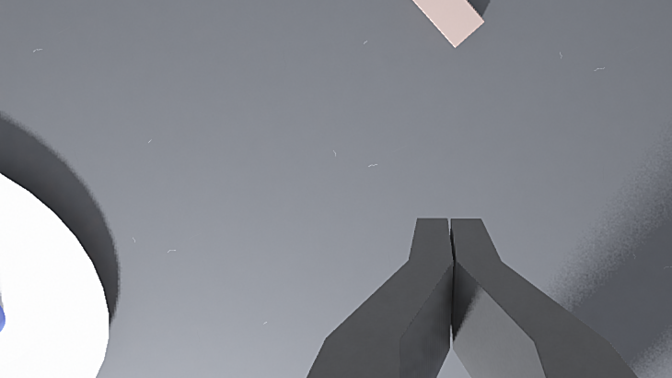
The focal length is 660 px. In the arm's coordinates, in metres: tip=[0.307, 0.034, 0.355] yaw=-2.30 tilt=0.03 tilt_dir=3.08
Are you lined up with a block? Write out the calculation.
Block: pixel (446, 7)
Spot straight below the gripper: (414, 24)
Gap right in the picture ≈ 0.019 m
Gap up in the picture ≈ 0.013 m
Picture right, in the arm's axes = (cos(yaw), sin(yaw)) = (cos(-2.30), sin(-2.30)) = (-0.666, -0.746)
Picture up, in the arm's axes = (-sin(yaw), cos(yaw)) = (0.746, -0.666)
Move = gap right * picture right + gap up * picture up = 0.019 * (-0.666, -0.746) + 0.013 * (0.746, -0.666) = (-0.003, -0.023) m
New position = tip + move = (0.307, 0.034) + (-0.003, -0.023) = (0.304, 0.011) m
Distance to move = sqrt((-0.003)^2 + (-0.023)^2) = 0.023 m
Lined up (within 0.02 m)? 0.023 >= 0.02, so no
